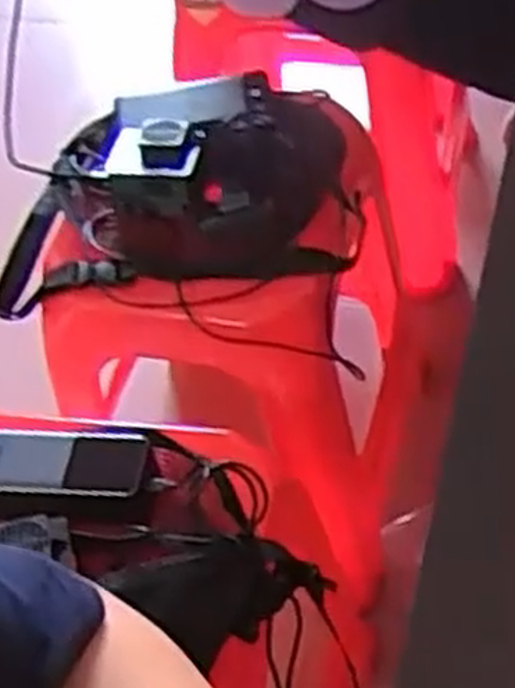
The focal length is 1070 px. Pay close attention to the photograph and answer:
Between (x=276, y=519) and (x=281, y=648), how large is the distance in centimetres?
16.7

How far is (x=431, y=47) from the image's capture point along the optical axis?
4.069 ft

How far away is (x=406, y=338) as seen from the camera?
4.804ft

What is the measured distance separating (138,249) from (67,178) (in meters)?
0.097

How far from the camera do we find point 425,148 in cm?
162.2

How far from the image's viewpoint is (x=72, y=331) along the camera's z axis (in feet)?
3.470

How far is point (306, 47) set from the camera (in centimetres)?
174.3

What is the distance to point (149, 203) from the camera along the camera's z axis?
1.034 metres

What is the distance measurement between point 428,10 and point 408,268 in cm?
52.5

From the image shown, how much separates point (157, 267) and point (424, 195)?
70.7 centimetres

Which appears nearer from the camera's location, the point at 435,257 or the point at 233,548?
the point at 233,548

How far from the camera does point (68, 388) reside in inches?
44.61

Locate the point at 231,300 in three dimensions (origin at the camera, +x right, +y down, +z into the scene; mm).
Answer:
(-22, -37, 970)

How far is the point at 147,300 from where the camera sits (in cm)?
98.5

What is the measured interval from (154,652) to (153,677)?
17 mm

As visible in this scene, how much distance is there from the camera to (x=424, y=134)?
1615 mm

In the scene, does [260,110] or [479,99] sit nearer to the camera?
[260,110]

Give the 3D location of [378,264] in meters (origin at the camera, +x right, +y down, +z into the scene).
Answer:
(0.161, -0.104, 1.431)

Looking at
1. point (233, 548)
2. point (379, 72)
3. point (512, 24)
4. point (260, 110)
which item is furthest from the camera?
point (379, 72)

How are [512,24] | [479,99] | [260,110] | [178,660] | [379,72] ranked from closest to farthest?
[178,660] → [260,110] → [512,24] → [379,72] → [479,99]

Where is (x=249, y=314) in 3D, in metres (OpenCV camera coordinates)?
(-0.006, -0.025, 0.956)

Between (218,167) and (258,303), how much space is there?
0.600 ft

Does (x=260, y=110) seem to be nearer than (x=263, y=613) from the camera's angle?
No
